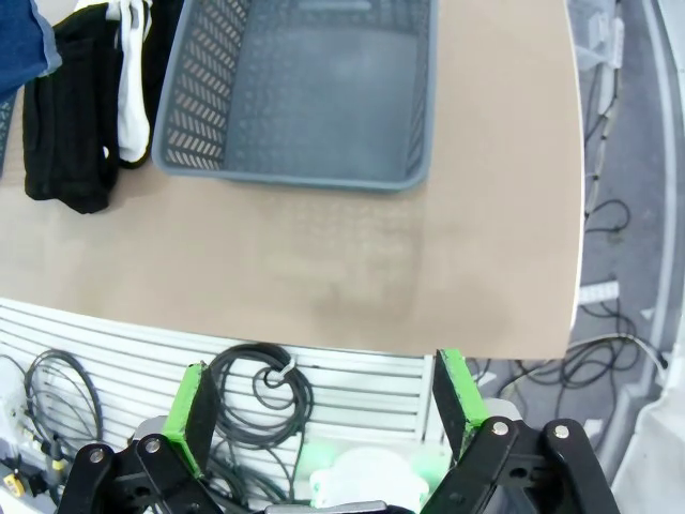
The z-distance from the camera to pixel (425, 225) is 0.393 m.
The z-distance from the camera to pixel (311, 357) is 0.564 m.
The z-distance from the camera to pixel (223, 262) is 0.421 m.
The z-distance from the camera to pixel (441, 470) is 0.547 m.
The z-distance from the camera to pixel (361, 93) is 0.385 m.
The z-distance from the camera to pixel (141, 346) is 0.598 m.
